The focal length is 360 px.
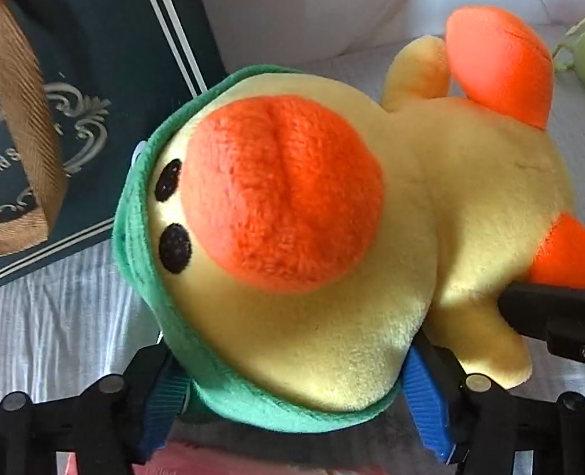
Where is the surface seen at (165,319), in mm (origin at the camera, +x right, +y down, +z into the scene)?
(-33, 22, 87)

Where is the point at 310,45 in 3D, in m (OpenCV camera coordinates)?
(0.015, -0.152, 0.253)

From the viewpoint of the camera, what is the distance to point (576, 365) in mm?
120

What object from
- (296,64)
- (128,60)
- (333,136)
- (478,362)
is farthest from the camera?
(296,64)

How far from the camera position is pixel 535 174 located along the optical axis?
0.09m

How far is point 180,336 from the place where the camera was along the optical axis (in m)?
0.09

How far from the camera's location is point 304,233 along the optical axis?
71 millimetres

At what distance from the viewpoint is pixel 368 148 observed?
86mm

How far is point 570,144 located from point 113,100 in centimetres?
27.2

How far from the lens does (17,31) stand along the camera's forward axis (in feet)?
0.27

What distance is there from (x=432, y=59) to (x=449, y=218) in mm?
61

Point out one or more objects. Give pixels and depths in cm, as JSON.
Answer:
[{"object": "dark gift bag", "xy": [4, 109], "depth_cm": 9.7}, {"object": "grey striped bench", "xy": [21, 351], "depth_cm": 17.7}, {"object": "green hood", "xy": [142, 201], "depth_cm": 8.9}, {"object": "plush duck", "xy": [408, 236], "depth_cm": 8.8}]

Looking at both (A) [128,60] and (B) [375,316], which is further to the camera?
(A) [128,60]

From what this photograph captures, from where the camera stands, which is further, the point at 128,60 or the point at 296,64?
the point at 296,64

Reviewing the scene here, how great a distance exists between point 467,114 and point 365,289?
65mm

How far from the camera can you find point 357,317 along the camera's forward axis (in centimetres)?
8.5

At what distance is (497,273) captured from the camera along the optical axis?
0.09 metres

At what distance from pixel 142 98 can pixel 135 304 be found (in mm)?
109
